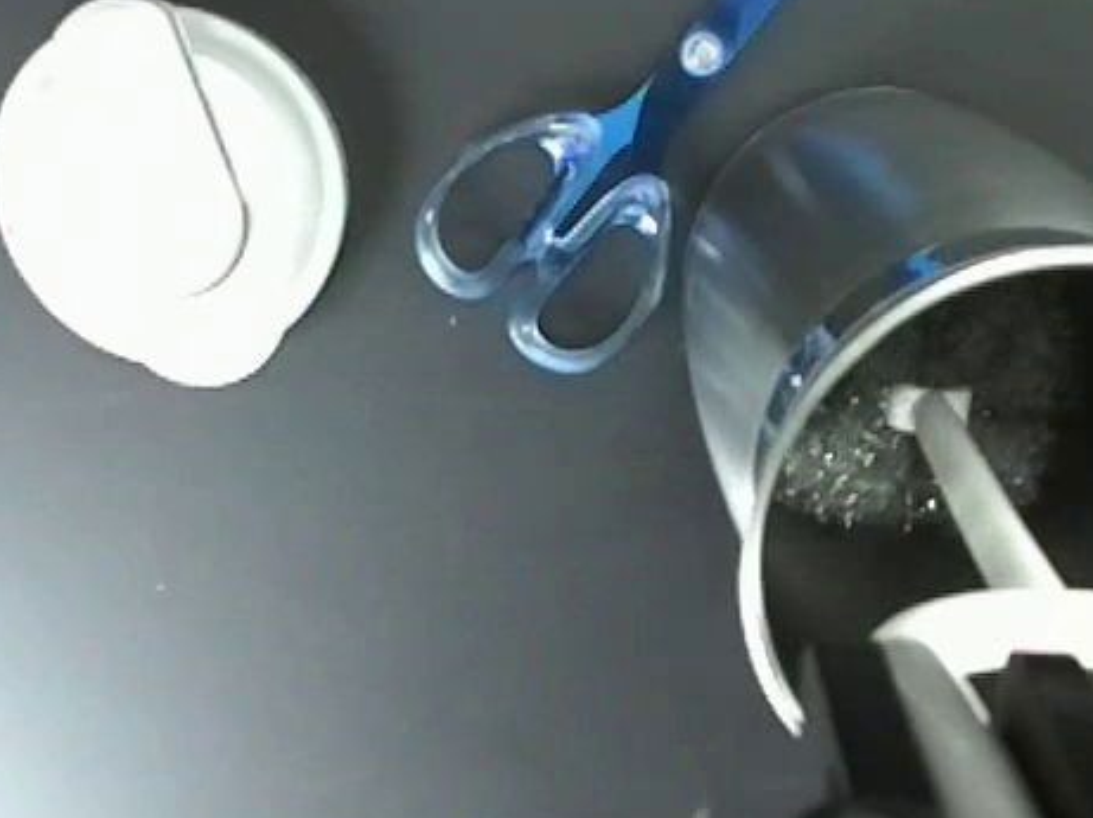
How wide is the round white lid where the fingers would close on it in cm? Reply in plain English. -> Looks like 8.8 centimeters.
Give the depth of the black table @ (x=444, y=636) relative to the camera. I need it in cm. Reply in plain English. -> 48.3 centimeters from the camera.
